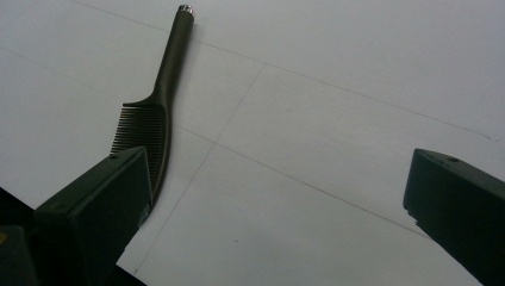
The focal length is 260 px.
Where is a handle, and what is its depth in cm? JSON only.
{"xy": [167, 80], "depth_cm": 22.7}
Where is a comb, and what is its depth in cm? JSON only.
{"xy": [144, 126], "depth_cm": 21.7}
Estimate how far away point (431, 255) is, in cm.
16.5
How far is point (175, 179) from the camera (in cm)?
20.1
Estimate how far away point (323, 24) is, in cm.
26.1
